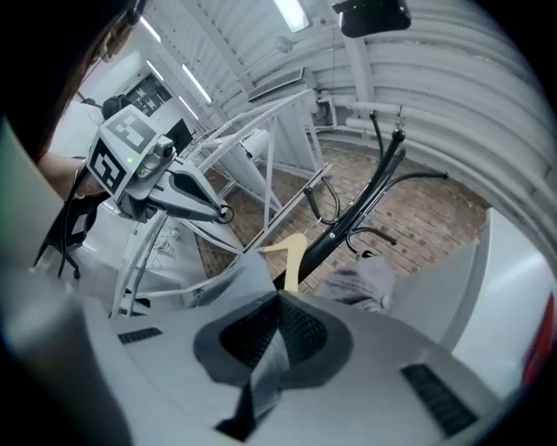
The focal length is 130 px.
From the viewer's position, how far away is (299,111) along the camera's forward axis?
63.6cm

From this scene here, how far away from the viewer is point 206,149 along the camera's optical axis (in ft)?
3.62

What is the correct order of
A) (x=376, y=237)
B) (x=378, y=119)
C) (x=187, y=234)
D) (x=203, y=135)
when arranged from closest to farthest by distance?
(x=376, y=237) < (x=378, y=119) < (x=187, y=234) < (x=203, y=135)

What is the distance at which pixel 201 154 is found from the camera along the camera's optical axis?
119.9 centimetres

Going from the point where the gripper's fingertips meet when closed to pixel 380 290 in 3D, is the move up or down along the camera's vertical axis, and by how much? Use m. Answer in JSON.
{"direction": "down", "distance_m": 0.043}

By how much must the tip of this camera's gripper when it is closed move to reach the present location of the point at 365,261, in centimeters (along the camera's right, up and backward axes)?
(15.4, -1.3, -9.1)

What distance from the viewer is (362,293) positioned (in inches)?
6.20

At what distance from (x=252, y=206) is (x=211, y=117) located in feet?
14.70

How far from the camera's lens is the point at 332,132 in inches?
55.24

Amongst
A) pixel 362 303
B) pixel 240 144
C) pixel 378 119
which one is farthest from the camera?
pixel 378 119

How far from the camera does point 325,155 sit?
1238 millimetres

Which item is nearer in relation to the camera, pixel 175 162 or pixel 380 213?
pixel 175 162

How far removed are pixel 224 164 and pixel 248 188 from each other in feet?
1.10

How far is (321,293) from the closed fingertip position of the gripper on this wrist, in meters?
0.15

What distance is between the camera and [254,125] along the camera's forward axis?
0.52m

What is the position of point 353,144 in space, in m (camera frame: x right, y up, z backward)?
(0.785, 0.831, -1.159)

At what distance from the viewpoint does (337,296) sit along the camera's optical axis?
0.607ft

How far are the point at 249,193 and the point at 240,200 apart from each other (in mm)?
126

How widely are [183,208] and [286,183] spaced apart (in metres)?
1.19

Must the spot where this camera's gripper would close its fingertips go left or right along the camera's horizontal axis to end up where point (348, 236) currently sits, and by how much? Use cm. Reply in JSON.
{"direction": "right", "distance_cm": 17.4}

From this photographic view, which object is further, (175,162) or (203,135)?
(203,135)

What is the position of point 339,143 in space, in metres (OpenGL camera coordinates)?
(0.669, 0.881, -1.252)

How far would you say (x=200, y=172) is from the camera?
191mm

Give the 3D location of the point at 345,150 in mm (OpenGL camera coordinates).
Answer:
(678, 741, -1158)

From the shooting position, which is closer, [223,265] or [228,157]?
[228,157]

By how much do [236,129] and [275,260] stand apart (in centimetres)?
135.6

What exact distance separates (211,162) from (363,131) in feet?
4.18
